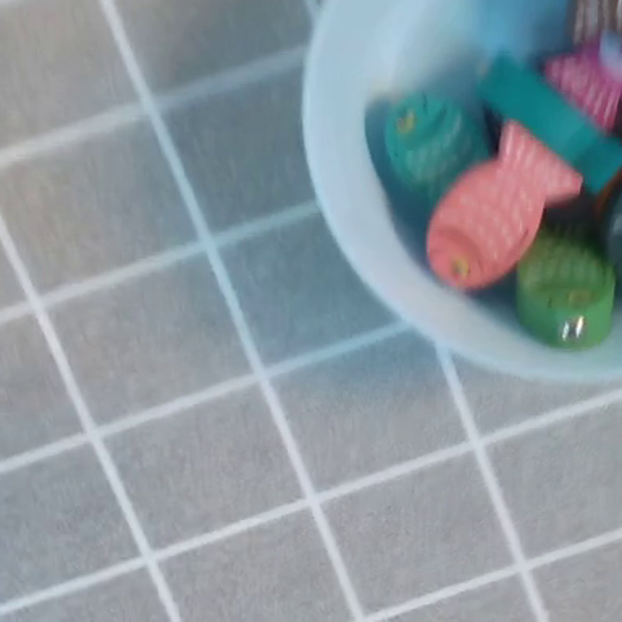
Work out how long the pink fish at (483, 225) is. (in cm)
Maybe 3.9 cm.

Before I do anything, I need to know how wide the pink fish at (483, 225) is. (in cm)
Maybe 2.2 cm.

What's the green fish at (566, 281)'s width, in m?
Probably around 0.022 m.

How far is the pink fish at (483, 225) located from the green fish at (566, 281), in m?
~0.023 m

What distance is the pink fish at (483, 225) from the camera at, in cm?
Around 22.8 cm.

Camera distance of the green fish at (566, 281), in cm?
Its depth is about 22.4 cm.

